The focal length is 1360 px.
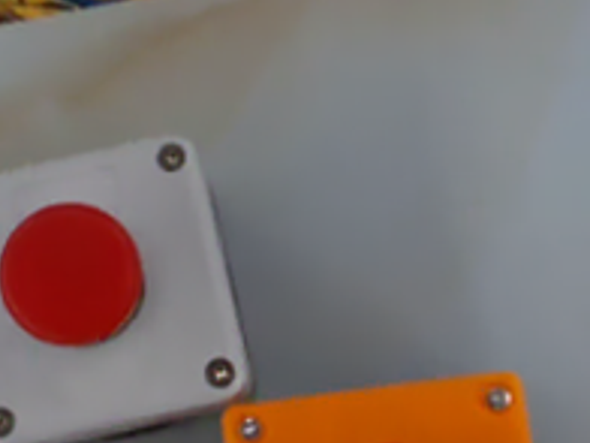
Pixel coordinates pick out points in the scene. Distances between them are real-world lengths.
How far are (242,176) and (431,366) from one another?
0.084 meters

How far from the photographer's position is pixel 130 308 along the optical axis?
327 mm

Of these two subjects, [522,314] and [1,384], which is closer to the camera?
[1,384]

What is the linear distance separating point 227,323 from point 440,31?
13.5cm

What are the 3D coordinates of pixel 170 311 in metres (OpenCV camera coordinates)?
(-0.032, 0.023, 0.351)

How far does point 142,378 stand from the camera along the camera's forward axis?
34.8 cm

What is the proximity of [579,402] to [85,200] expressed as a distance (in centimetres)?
16.3

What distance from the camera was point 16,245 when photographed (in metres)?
0.326

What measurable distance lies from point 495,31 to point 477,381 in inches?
5.16

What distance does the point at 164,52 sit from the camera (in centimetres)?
43.7

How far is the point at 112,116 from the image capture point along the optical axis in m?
0.434

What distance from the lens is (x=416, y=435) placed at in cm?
34.6

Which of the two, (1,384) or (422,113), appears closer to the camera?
(1,384)

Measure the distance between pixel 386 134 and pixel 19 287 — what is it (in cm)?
14.7

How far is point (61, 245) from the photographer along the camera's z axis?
0.327 m

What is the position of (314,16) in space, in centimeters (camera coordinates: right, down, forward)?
(0.6, -6.5, 43.6)

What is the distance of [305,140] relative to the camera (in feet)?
1.409

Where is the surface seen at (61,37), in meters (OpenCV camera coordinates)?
(-0.075, -0.059, 0.439)

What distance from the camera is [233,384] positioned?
348 mm

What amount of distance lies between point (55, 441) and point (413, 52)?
170 mm
